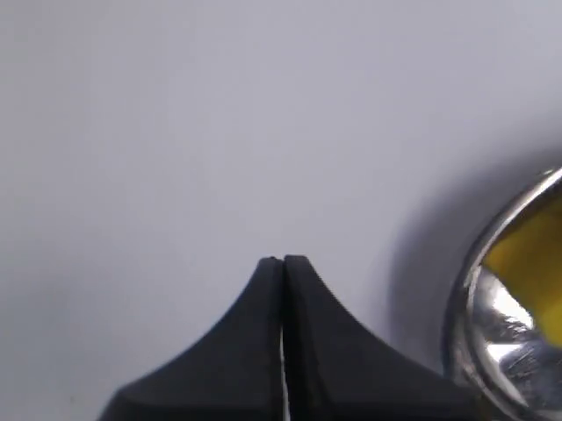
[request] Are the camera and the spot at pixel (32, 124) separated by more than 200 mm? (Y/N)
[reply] Y
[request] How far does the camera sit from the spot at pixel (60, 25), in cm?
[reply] It's roughly 23.7 cm from the lens.
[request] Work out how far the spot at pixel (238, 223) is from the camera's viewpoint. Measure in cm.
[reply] Estimated at 25.9 cm.
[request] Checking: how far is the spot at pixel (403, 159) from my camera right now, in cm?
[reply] 24.2 cm or so.
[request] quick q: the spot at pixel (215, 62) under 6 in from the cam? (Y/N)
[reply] N
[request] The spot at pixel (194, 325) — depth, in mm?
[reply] Somewhere near 280 mm.
